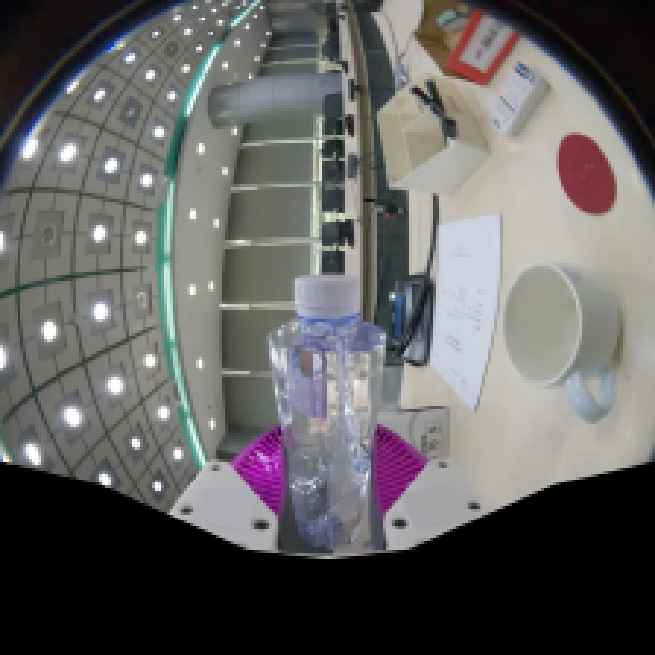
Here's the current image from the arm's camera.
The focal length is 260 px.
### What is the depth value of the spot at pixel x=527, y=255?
22.0 cm.

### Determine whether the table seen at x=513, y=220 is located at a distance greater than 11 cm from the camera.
Yes.

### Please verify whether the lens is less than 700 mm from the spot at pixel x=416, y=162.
Yes.

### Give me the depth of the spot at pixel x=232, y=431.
498.6 cm.

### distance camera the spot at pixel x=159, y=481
220.4 cm.

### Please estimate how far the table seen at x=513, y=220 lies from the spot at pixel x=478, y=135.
14.4 cm.

